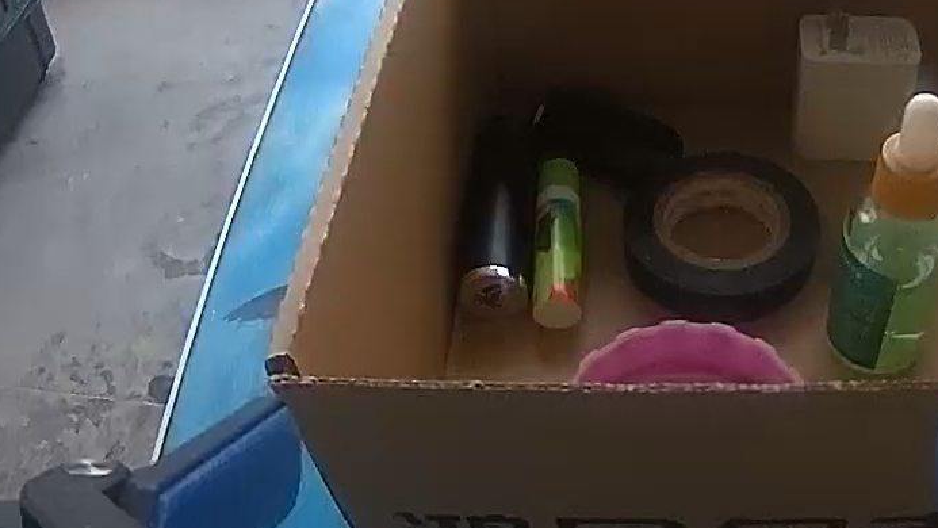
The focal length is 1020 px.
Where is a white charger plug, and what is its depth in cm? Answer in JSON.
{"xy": [858, 85], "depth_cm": 35.0}
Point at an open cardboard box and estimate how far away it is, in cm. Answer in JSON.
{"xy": [693, 523], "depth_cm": 20.9}
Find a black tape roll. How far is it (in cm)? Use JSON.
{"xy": [720, 232], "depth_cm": 34.4}
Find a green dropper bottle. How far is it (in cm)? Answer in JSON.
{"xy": [892, 259], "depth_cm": 27.0}
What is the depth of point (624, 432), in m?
0.183
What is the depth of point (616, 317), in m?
0.323
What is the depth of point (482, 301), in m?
0.319
